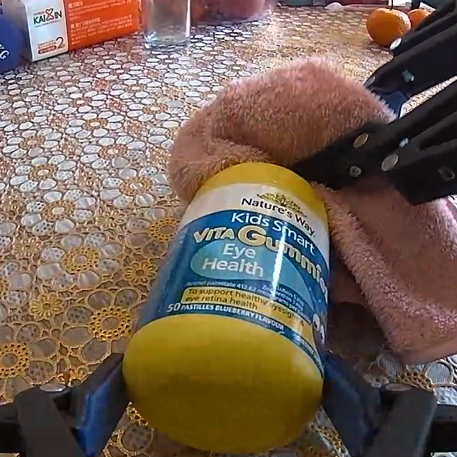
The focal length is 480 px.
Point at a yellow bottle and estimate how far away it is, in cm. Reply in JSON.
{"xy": [224, 352], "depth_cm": 12.2}
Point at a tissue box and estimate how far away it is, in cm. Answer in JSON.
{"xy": [68, 2], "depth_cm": 42.6}
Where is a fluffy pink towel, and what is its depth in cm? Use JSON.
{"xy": [413, 265], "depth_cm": 18.2}
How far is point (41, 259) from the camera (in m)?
0.239
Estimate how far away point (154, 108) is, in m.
0.365
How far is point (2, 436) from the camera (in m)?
0.092
